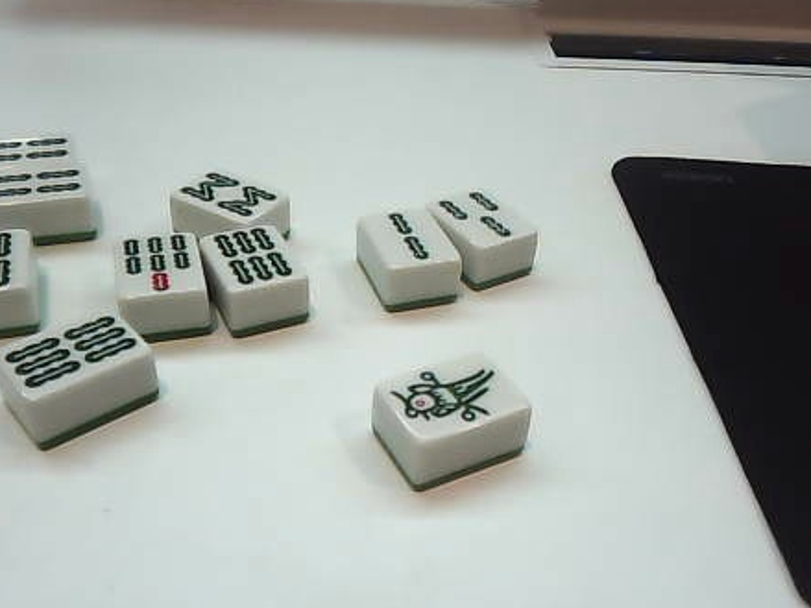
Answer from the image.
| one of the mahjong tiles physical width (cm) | 4.8 |
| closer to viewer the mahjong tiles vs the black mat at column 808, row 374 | mahjong tiles |
